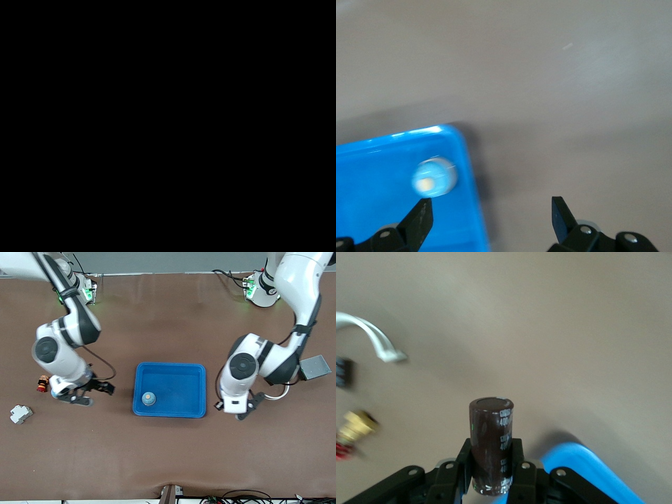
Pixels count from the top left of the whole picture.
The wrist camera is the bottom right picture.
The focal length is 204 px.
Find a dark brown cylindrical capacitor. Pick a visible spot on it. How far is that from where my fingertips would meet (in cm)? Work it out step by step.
Where the fingertips would meet: at (493, 457), depth ≈ 16.4 cm
Dark brown cylindrical capacitor: at (490, 433), depth ≈ 12.7 cm
Ahead = object depth - fingertip depth = 12.7 - 16.4 = -3.7 cm
Right of the fingertips ≈ 0.1 cm
Down from the fingertips ≈ -2.9 cm
Distance = √(ahead² + right² + down²) = √((-3.7)² + 0.1² + (-2.9)²) = 4.7 cm
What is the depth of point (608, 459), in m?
0.30
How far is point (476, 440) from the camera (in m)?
0.13
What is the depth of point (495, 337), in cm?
31.0
